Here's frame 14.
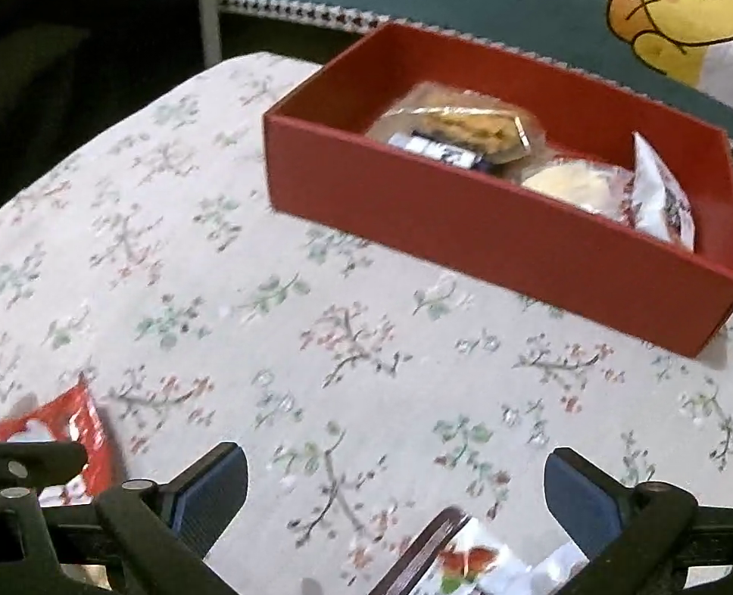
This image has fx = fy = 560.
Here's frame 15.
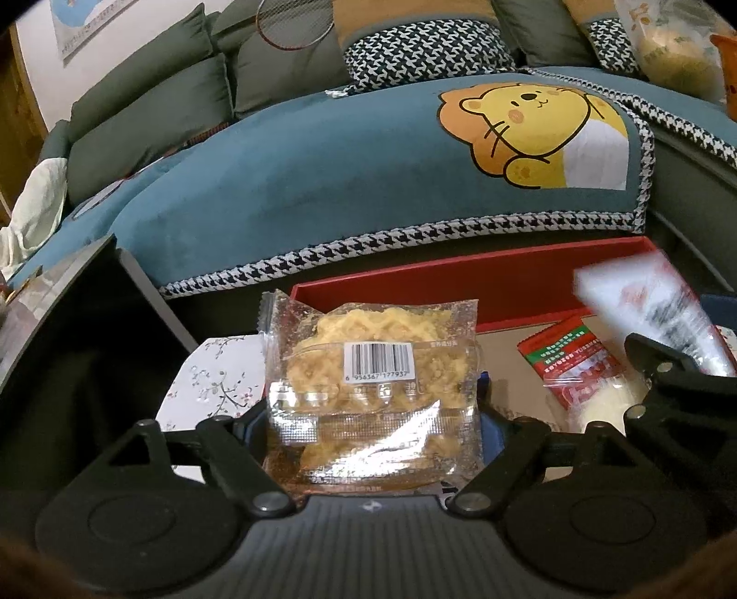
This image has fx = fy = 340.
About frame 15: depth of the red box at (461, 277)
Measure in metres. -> The camera is 0.241 m from the red box at (461, 277).
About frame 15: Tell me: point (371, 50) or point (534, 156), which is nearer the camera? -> I'd say point (534, 156).
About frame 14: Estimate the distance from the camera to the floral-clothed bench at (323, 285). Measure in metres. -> Maybe 0.324 m.
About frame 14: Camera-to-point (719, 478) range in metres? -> Somewhere near 0.246 m.
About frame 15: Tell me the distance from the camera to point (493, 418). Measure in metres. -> It's 0.115 m away.
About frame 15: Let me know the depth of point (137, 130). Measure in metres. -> It's roughly 0.802 m from the lens.
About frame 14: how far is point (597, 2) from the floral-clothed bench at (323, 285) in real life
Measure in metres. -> Just about 0.405 m.
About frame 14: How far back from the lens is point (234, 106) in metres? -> Depth: 0.458 m.
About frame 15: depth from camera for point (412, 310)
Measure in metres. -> 0.155 m, roughly.
